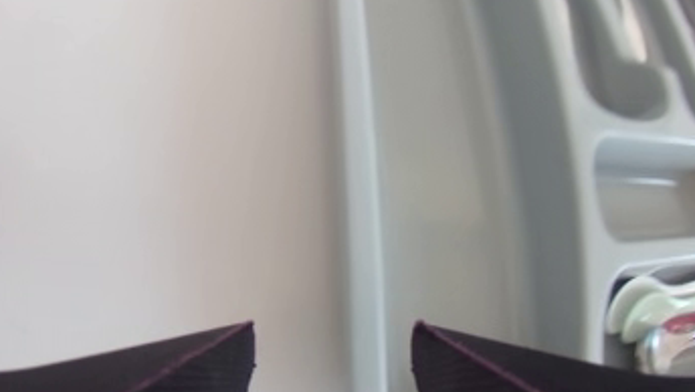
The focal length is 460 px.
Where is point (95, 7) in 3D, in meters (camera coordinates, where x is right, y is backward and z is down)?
(-0.130, -0.199, -0.099)

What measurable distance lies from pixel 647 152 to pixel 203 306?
194 mm

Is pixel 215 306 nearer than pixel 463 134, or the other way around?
pixel 215 306

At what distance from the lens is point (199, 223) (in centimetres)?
17.4

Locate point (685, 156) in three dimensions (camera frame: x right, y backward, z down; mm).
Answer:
(160, -174, -20)

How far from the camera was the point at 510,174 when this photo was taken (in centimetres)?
19.0

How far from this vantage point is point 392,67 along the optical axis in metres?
0.20

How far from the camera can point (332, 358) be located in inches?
6.48

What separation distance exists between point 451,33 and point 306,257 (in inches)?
5.05

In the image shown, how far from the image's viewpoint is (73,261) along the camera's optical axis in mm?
163

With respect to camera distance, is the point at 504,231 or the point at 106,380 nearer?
the point at 106,380

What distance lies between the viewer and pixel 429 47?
20.7 centimetres

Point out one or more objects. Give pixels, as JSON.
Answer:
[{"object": "organizer", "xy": [354, 176]}]

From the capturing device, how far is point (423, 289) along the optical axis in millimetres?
175

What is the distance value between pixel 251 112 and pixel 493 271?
0.397 feet

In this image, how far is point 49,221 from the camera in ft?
0.55

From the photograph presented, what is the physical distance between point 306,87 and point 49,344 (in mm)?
155

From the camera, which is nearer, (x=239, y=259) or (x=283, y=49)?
(x=239, y=259)
